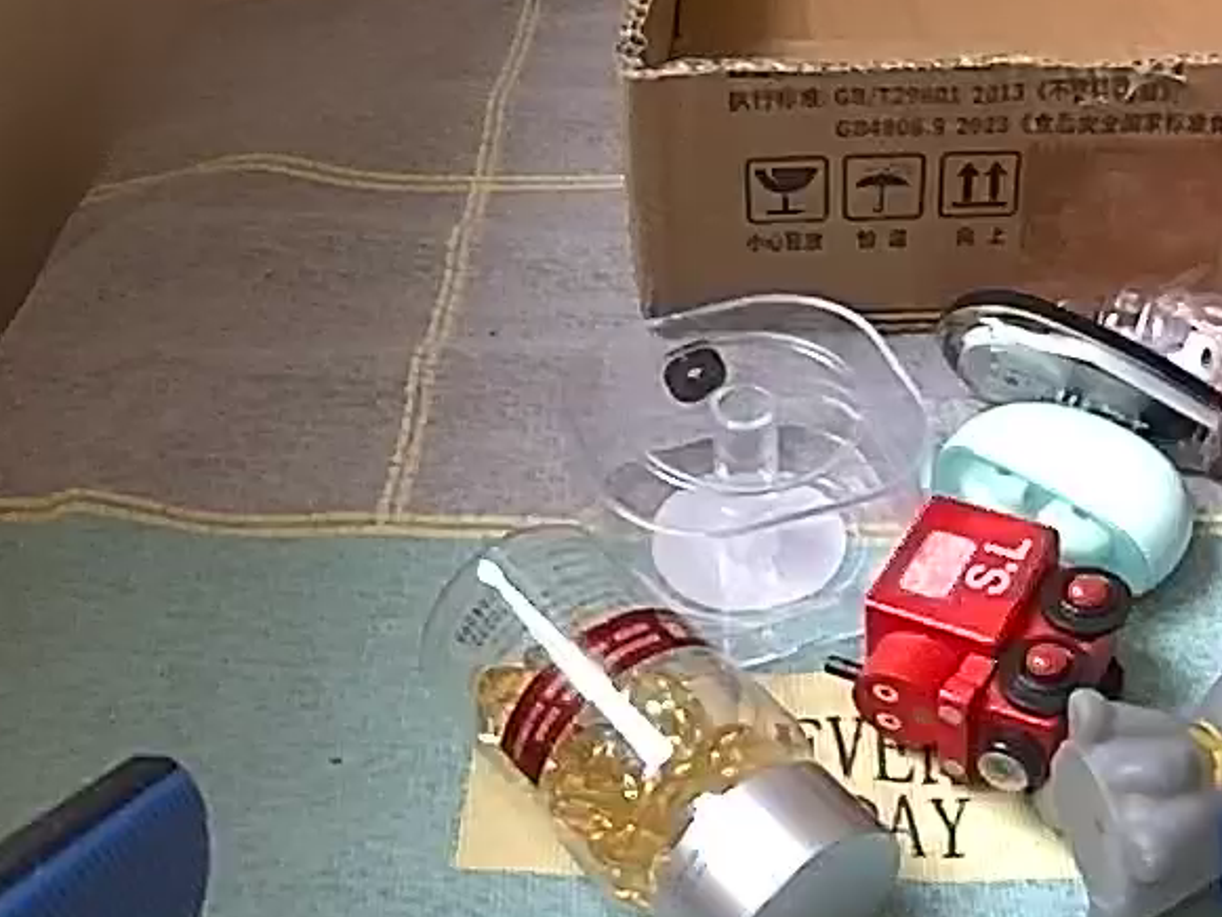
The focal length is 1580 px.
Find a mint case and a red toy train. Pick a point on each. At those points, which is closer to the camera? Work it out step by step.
Mint case: pixel (1077, 486), depth ≈ 33.4 cm
Red toy train: pixel (993, 634), depth ≈ 29.4 cm
Depths: 29.4 < 33.4
Closer: red toy train
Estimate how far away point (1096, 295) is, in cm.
40.8
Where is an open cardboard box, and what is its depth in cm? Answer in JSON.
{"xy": [1077, 87], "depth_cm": 36.8}
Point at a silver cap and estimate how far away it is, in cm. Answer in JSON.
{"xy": [781, 884], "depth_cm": 24.0}
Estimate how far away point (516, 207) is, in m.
0.46
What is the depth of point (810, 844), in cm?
24.4
